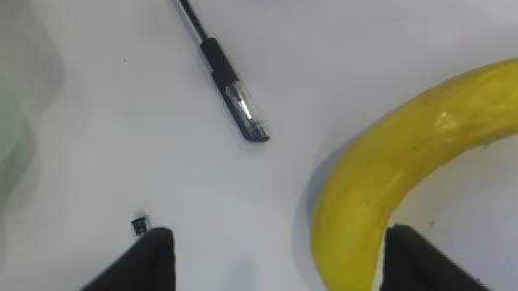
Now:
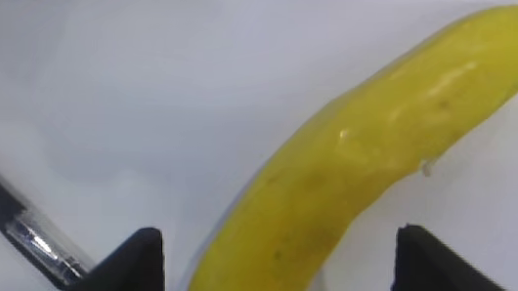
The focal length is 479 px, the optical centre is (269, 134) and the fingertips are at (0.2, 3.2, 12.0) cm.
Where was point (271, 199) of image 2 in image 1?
[421, 113]
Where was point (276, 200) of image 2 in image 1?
[424, 114]
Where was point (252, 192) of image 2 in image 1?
[407, 107]
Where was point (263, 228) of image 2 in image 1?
[410, 129]
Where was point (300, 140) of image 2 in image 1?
[450, 85]
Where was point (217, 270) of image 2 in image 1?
[371, 142]
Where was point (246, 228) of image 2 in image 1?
[398, 125]
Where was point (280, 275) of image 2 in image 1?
[411, 162]
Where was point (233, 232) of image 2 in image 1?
[387, 126]
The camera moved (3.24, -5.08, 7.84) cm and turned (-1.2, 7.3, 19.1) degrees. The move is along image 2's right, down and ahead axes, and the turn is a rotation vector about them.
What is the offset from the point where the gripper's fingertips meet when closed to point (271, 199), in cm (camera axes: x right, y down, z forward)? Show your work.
Match in image 1: (421, 113)
Lens distortion: small
Without the rotation = (421, 113) rotated by (1.2, -7.3, -19.1) degrees = (341, 67)
Parallax in y = 67 - 199 = -132 px
Pixels from centre = 67 - 134 = -67 px
Depth = (focal length * move down - pixels from centre * move ahead) / parallax = (479 * (-5.08) - (-67) * 7.84) / (-132) = (-2433.32 - (-525.28)) / (-132) = -1908.04 / (-132) = 14.5 cm
Right of the camera = (x - centre x) * depth / focal length = (271 - 269) * 14.5 / 479 = 0.1 cm
Down from the camera = (y - centre y) * depth / focal length = (199 - 134) * 14.5 / 479 = 2.0 cm
From the fingertips = (right, down, depth) - fingertips = (0.1, 2.0, 14.5) - (0.2, 3.2, 12.0) = (-0.1, -1.2, 2.5) cm
Would closing now pinch that exact spot? no
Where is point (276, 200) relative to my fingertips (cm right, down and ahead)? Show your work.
Match in image 1: (424, 114)
Lens distortion: small
Without the rotation = (424, 114) rotated by (1.2, -7.3, -19.1) degrees = (344, 67)
Parallax in y = 67 - 200 = -133 px
Pixels from centre = 67 - 134 = -67 px
Depth = (focal length * move down - pixels from centre * move ahead) / parallax = (479 * (-5.08) - (-67) * 7.84) / (-133) = (-2433.32 - (-525.28)) / (-133) = -1908.04 / (-133) = 14.3 cm
Right of the camera = (x - centre x) * depth / focal length = (276 - 269) * 14.3 / 479 = 0.2 cm
Down from the camera = (y - centre y) * depth / focal length = (200 - 134) * 14.3 / 479 = 2.0 cm
From the fingertips = (right, down, depth) - fingertips = (0.2, 2.0, 14.3) - (0.2, 3.2, 12.0) = (0.0, -1.2, 2.3) cm
Would closing now pinch that exact spot? no
